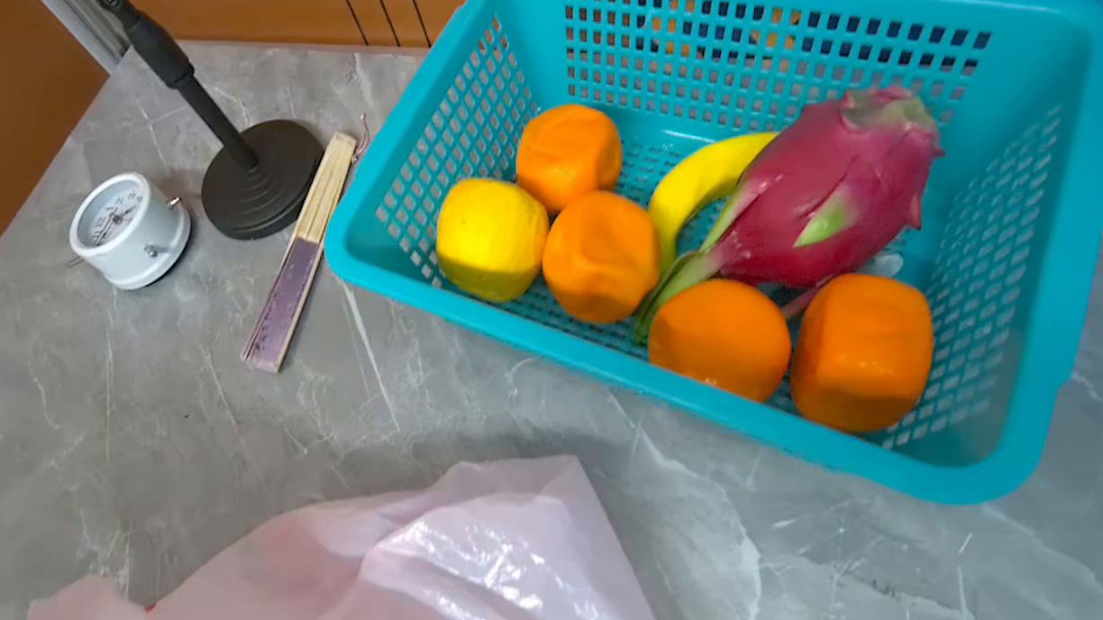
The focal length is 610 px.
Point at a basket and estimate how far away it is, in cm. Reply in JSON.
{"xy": [695, 46], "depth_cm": 40.2}
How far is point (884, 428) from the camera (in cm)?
31.9
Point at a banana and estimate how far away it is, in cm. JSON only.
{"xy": [707, 174], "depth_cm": 39.5}
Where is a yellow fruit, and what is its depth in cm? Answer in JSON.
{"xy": [491, 237], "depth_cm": 37.3}
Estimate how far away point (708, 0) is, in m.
0.377
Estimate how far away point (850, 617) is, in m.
0.312
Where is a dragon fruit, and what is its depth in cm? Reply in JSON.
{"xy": [827, 196], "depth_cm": 31.0}
